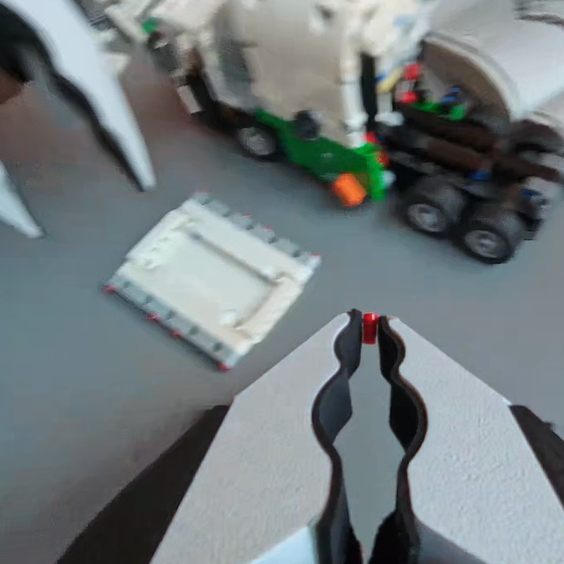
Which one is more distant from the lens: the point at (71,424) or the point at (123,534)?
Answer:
The point at (71,424)
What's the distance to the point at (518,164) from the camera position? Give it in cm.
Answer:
21 cm
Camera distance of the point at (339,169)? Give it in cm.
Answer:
25 cm
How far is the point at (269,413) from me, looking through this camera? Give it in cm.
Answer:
9 cm
